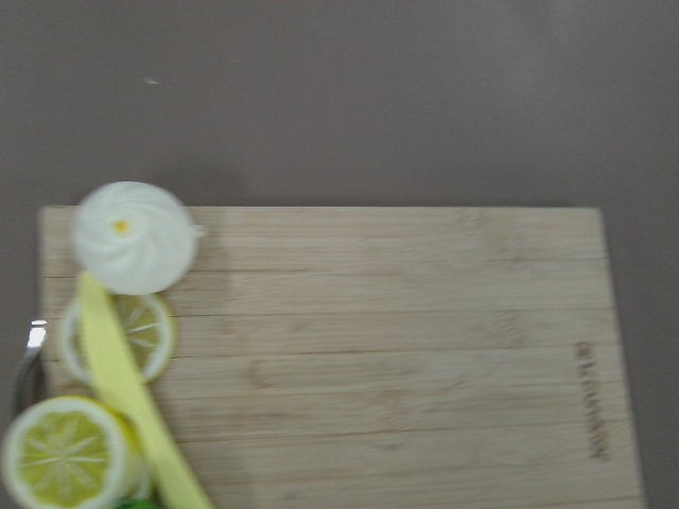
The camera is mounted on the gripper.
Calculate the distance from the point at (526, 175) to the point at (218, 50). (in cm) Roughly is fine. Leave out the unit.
21

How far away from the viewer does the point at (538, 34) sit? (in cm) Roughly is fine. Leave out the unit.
34

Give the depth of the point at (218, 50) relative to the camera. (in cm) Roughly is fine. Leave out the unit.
31

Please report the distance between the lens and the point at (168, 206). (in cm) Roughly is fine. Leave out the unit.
25

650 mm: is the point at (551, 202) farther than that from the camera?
no

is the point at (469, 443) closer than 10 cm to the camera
no

